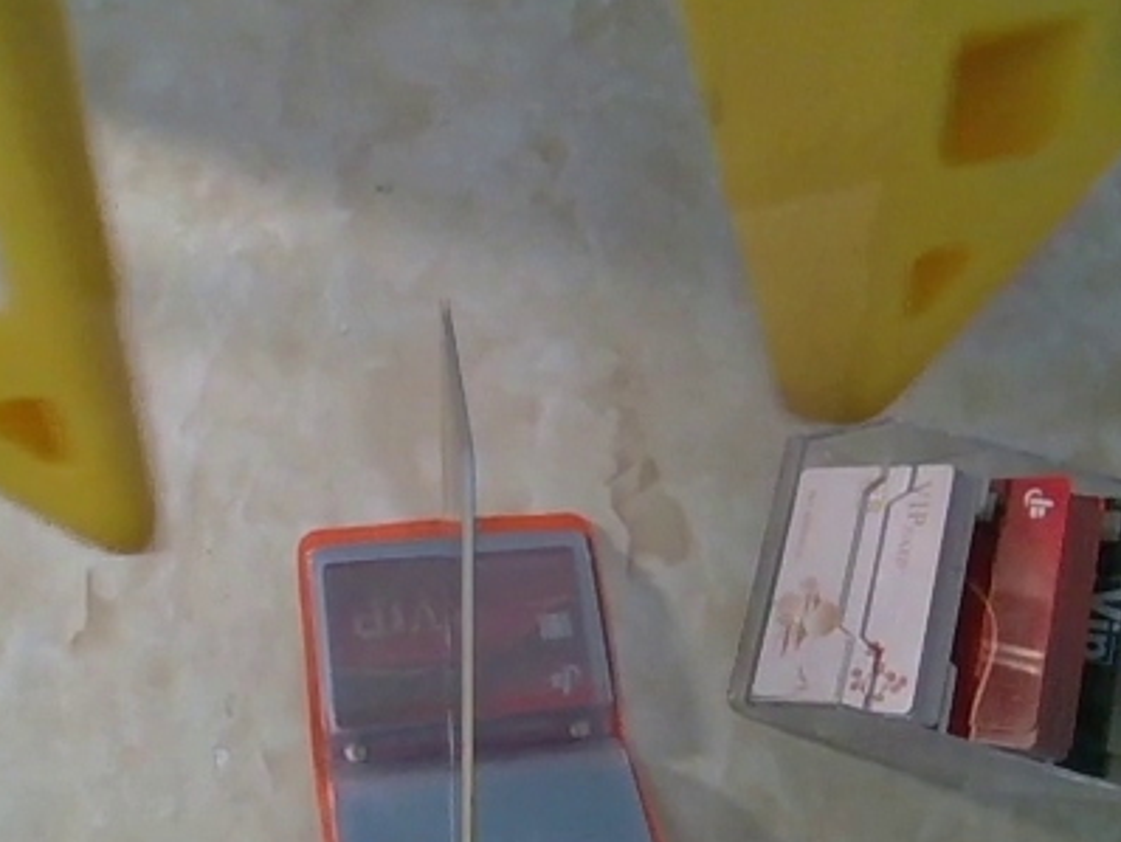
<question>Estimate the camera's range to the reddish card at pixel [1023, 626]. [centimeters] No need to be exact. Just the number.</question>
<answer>34</answer>
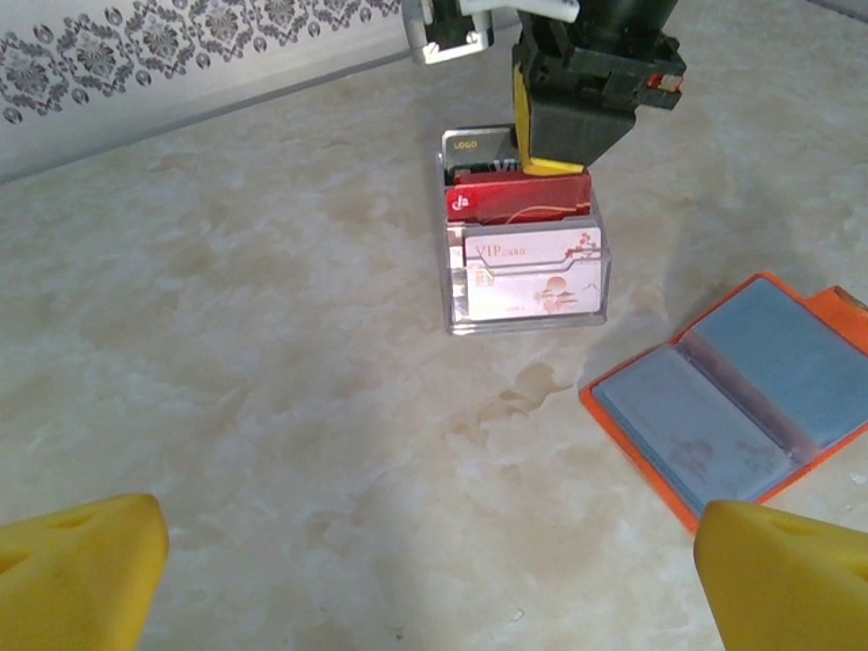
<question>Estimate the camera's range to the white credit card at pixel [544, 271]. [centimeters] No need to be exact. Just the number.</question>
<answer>34</answer>
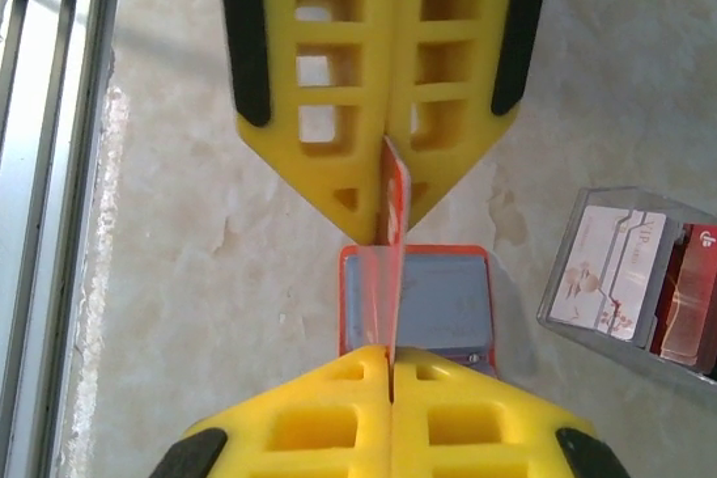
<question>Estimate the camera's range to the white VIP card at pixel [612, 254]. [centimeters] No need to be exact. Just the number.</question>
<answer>34</answer>
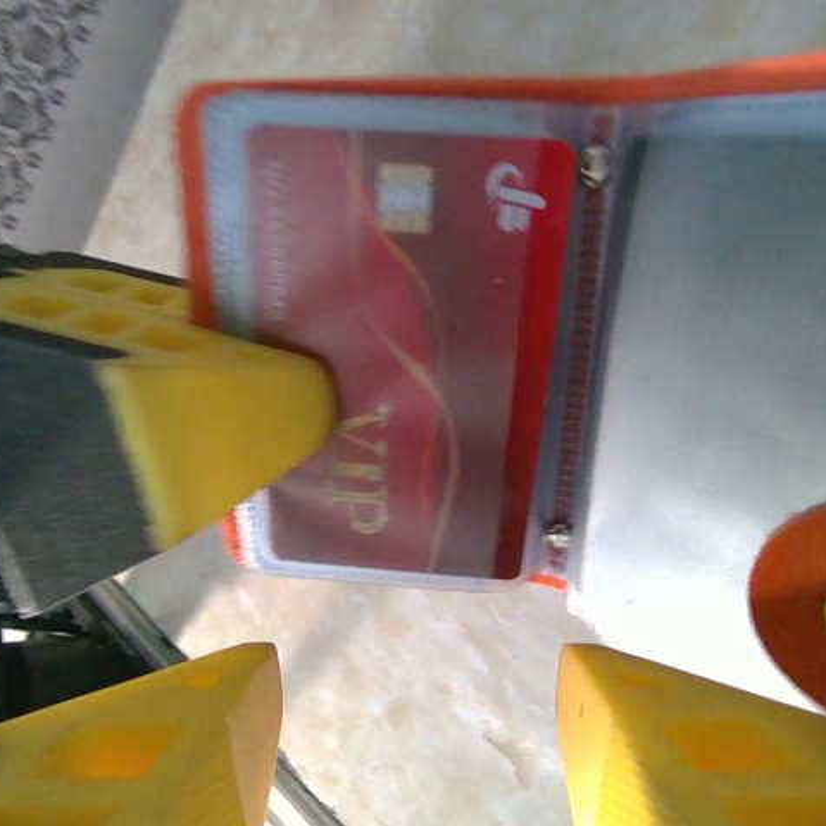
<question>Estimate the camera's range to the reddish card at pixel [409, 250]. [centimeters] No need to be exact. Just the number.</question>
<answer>12</answer>
